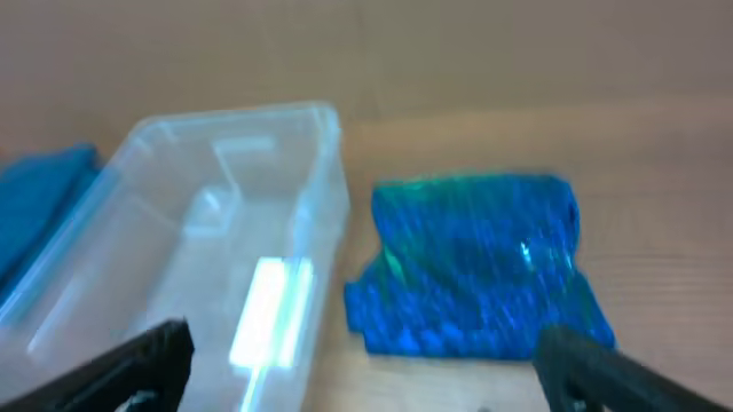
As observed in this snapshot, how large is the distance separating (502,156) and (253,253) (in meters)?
0.353

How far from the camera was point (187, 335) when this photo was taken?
0.310 ft

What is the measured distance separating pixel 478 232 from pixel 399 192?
0.103m

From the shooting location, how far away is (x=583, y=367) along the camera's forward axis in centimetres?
7.5

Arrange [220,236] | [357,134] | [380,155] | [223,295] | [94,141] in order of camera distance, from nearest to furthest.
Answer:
[223,295], [220,236], [380,155], [357,134], [94,141]

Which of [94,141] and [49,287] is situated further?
[94,141]

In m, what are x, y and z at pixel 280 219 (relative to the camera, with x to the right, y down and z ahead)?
(-0.113, 0.020, 0.507)

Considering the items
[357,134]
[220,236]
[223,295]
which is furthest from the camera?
[357,134]

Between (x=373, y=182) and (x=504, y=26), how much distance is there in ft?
0.865

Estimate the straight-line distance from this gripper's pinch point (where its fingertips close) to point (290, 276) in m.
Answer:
0.243

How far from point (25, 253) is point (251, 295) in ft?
1.176

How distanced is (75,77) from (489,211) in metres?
0.693

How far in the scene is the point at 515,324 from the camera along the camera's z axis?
0.340m

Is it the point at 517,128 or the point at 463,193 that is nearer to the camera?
the point at 463,193

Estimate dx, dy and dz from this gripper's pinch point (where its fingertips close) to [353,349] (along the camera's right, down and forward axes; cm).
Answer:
(-1.0, 11.4, 28.5)

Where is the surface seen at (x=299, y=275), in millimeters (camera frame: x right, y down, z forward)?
(-59, 65, 344)

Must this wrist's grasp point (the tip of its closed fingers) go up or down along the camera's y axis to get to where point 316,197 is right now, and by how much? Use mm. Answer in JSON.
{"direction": "up", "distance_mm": 42}

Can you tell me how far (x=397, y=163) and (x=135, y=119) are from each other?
50.0 centimetres

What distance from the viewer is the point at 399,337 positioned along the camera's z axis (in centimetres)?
36.2

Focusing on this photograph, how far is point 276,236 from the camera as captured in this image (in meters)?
0.491

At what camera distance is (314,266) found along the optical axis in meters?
0.403

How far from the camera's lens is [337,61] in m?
0.543

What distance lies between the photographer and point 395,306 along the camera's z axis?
375mm

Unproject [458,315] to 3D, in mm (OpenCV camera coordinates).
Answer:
(92, 107, 357)

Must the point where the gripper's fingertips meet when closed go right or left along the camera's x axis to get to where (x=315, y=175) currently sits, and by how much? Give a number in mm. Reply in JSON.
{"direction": "left", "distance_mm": 47}

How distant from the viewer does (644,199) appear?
41.3 cm

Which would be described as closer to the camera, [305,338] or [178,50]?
[305,338]
